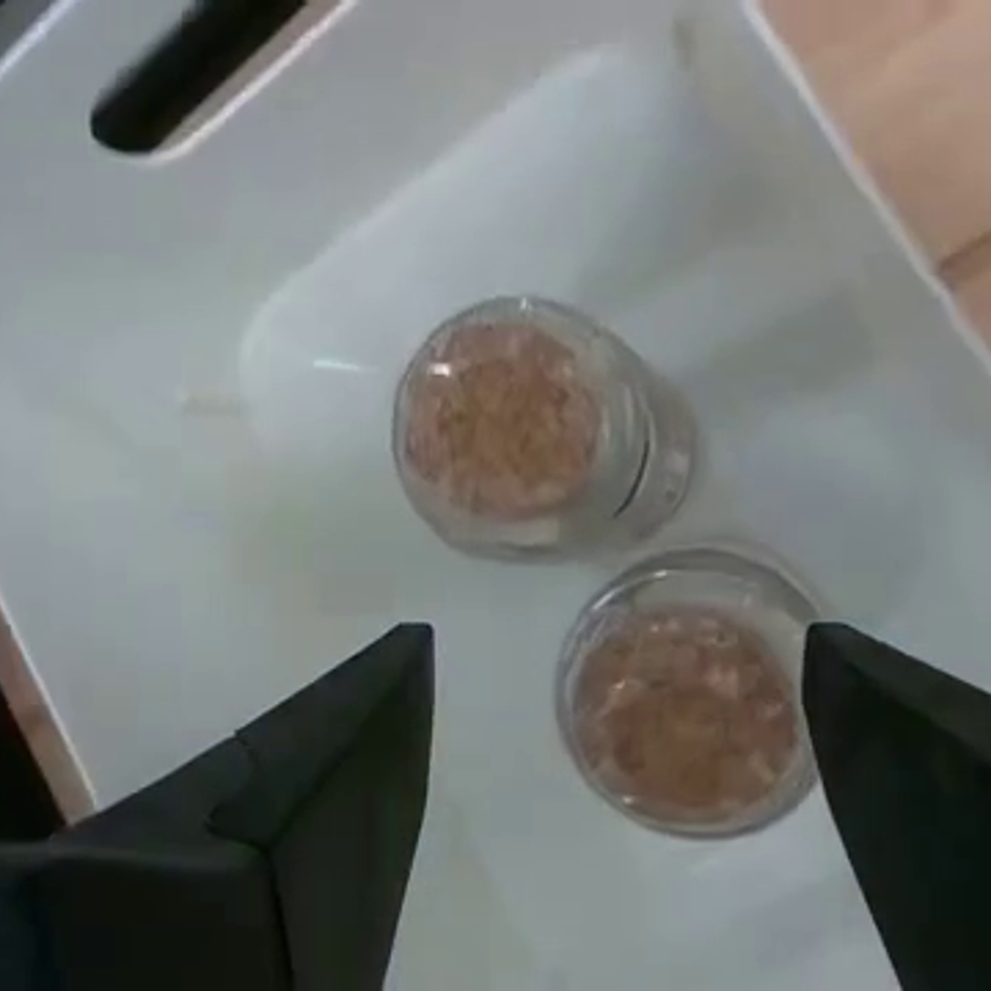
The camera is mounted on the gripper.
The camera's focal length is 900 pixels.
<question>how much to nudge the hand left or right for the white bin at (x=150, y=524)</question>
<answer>82 millimetres to the left.</answer>
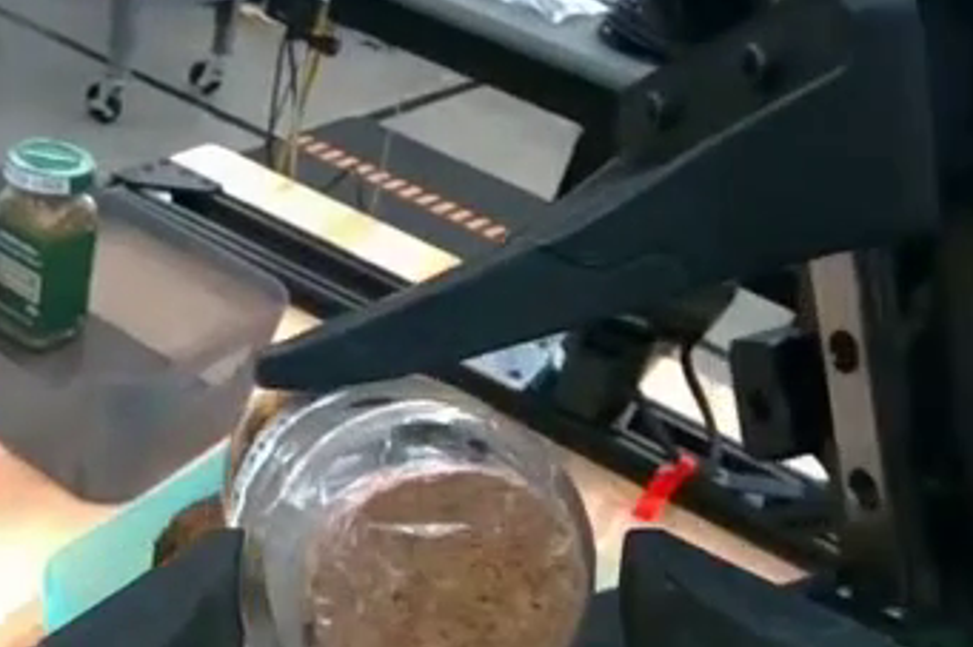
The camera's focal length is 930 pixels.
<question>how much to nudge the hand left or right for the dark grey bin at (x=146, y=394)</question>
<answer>104 millimetres to the left.</answer>
